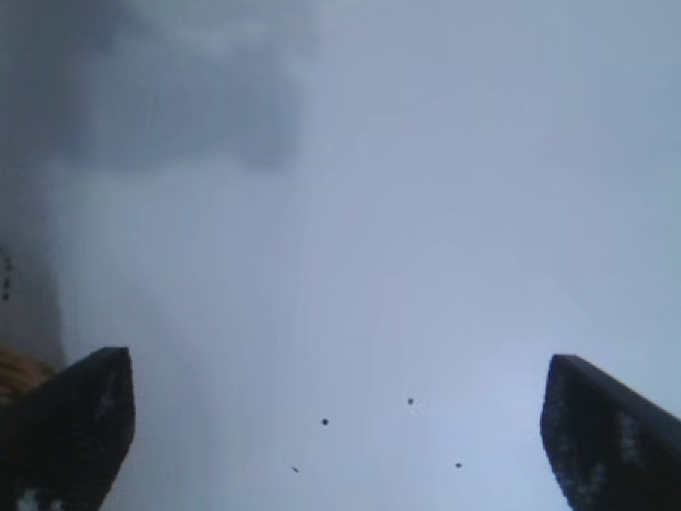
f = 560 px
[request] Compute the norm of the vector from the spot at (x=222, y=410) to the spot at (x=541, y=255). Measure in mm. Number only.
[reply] 194
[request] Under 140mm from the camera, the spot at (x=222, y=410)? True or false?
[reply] false
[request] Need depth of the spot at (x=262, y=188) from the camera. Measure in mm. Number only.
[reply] 305
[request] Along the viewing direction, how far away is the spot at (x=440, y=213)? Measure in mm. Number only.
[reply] 308
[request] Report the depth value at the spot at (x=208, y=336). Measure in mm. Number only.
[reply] 309
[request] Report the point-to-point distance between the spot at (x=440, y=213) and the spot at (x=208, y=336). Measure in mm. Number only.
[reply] 143
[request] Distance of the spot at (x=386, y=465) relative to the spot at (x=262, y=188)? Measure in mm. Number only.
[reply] 167
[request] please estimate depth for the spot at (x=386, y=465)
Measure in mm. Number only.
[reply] 316
